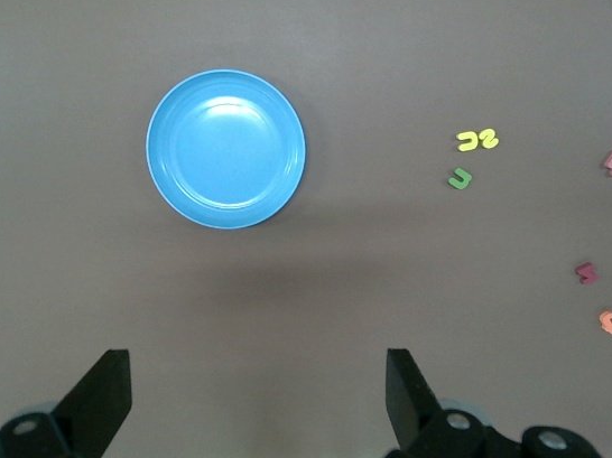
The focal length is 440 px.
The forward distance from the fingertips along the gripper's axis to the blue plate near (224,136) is 40 cm.
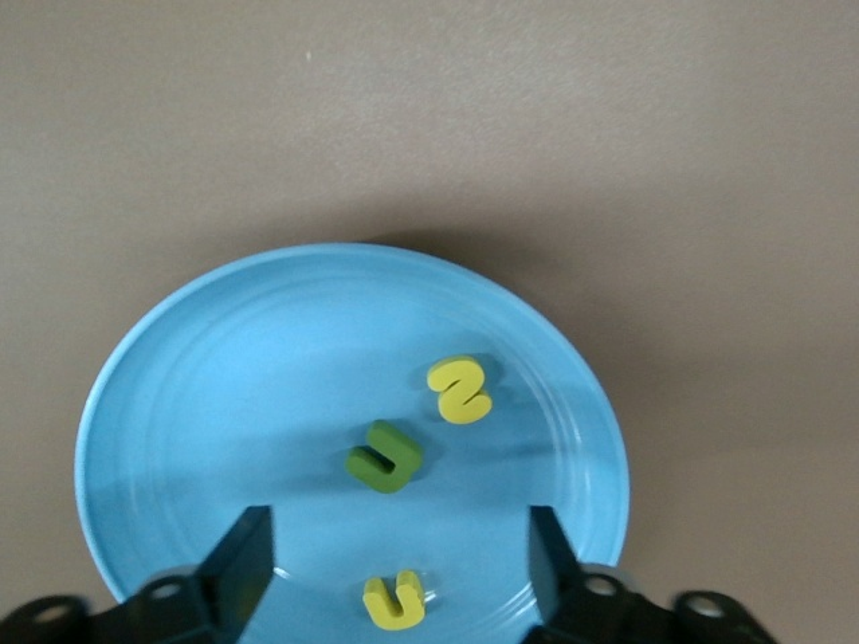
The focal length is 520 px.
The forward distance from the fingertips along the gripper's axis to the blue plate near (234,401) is 3 cm.
